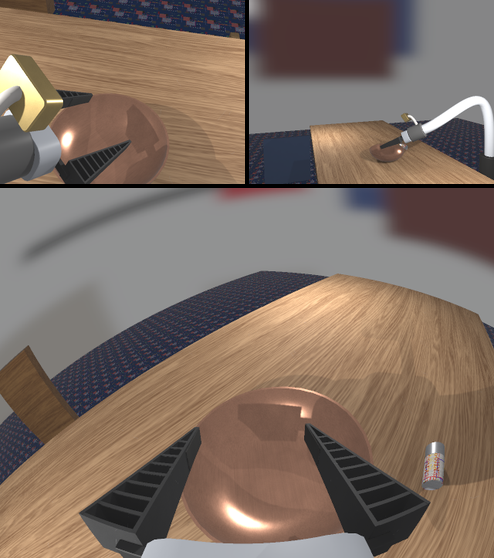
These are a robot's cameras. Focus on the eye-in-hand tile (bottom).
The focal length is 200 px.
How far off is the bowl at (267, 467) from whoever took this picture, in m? approx. 0.207 meters
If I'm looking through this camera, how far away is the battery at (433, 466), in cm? approx. 13.2 centimeters
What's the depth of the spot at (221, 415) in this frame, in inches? approx. 9.2 inches
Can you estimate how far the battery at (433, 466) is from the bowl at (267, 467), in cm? approx. 18.9 centimeters
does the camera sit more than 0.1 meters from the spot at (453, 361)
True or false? true
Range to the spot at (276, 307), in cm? approx. 56.4 centimeters
